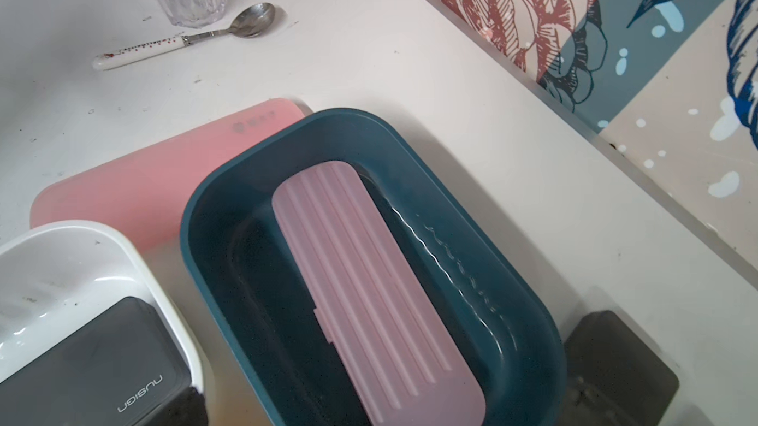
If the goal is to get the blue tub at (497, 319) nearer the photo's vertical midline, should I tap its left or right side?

right

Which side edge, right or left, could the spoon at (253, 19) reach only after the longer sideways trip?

right

